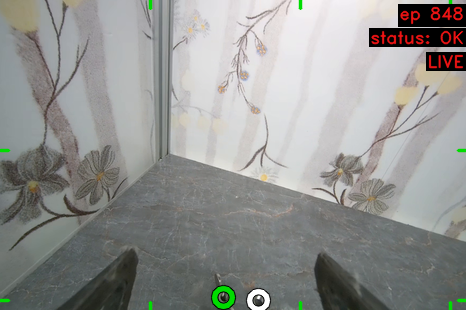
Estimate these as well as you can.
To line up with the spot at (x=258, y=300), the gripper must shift right.
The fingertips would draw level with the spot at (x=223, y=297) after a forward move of 7 cm.
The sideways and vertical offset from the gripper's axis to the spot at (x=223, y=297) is 0 cm to the left and 17 cm down.
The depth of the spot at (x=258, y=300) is 25 cm.
